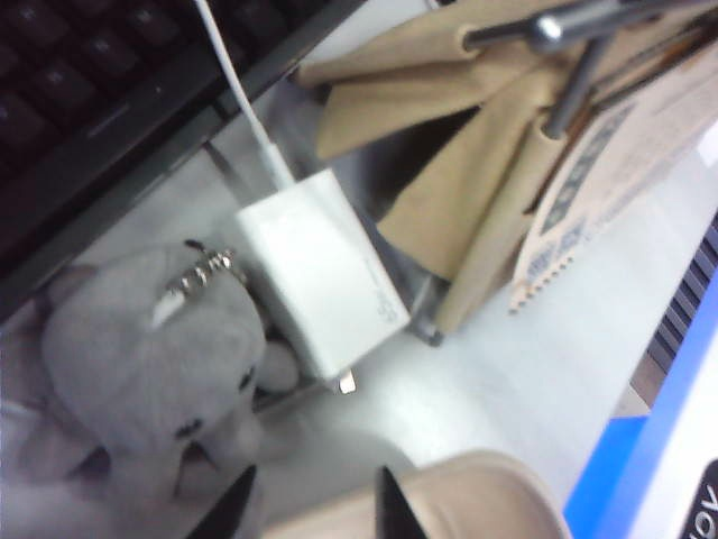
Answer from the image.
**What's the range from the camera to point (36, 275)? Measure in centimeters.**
16.1

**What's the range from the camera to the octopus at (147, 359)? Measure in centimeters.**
12.9

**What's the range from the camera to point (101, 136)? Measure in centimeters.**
16.5

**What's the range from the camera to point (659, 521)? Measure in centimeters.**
26.8

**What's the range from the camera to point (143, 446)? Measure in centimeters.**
13.6

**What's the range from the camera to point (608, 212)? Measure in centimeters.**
24.1

